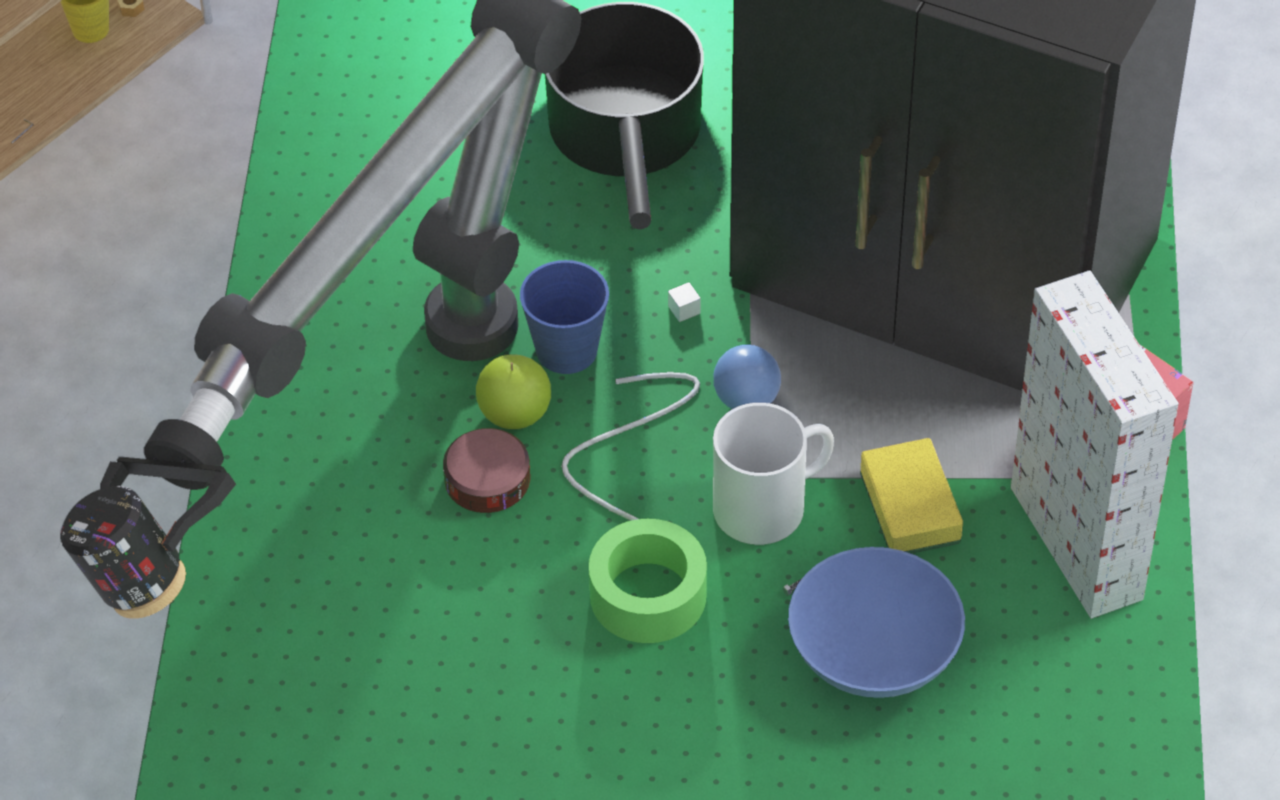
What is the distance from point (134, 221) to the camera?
445.6 centimetres

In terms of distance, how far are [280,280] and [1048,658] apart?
81.3 cm

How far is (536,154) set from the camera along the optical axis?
11.938 feet

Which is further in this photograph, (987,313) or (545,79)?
(545,79)

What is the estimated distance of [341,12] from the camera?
12.394ft

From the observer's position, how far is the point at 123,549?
10.056 ft

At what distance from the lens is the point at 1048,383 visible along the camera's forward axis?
315.6 cm

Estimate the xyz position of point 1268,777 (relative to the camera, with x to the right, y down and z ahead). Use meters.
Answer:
(0.721, 0.433, 3.897)

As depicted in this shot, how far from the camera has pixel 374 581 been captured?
328.6cm

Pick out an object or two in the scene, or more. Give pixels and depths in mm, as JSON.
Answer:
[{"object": "mug", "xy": [762, 471], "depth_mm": 3355}, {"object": "block", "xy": [684, 302], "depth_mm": 3473}]

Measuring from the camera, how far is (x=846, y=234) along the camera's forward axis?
3.366 meters

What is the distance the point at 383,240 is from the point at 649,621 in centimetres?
58.7

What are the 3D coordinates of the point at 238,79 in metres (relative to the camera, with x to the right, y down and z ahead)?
(-0.546, -0.436, 4.618)

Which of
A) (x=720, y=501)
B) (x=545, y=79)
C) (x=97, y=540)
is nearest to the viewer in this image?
(x=97, y=540)

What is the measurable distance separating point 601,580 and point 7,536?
116.8 cm

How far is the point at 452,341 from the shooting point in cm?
343.5

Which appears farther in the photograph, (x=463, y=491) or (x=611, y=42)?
(x=611, y=42)

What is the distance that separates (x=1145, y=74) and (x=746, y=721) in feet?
2.329
